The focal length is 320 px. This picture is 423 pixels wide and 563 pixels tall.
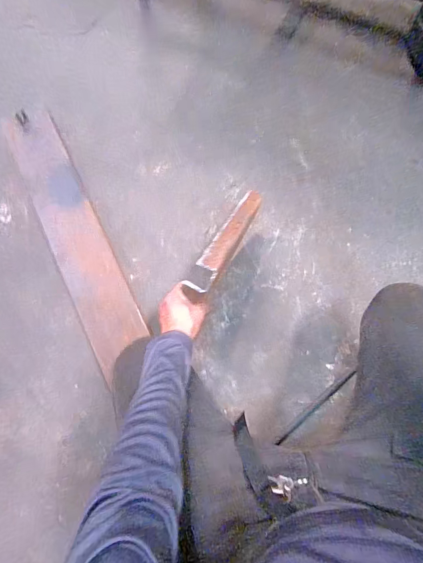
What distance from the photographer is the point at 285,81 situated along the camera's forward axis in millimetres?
972

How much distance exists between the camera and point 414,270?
815 mm

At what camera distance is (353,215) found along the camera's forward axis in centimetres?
86.0

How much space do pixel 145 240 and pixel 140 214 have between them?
7.7 centimetres

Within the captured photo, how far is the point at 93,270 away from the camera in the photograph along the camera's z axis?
0.737 metres

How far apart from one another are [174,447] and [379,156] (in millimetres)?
939

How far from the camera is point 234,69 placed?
0.985 meters

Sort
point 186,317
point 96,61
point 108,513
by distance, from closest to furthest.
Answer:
point 108,513, point 186,317, point 96,61

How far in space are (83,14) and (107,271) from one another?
2.982 feet

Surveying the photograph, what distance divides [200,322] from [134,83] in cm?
85.7

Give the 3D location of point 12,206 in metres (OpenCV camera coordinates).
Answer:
(-0.528, -0.199, 0.845)

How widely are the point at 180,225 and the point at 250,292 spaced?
256 mm

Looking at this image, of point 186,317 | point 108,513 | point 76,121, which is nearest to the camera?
point 108,513

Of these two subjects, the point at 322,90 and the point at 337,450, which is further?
the point at 322,90

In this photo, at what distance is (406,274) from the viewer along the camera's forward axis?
81.1cm

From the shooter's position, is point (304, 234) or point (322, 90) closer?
point (304, 234)

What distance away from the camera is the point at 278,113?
3.046 feet

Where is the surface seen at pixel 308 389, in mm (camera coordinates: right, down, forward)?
(224, 251, 732)

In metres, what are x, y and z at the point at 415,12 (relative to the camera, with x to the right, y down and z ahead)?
(0.601, -0.793, 0.939)

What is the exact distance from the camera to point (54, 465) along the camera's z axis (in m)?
0.693

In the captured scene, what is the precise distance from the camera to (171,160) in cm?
89.9

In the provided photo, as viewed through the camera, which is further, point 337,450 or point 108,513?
point 337,450

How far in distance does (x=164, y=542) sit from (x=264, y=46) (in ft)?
4.007
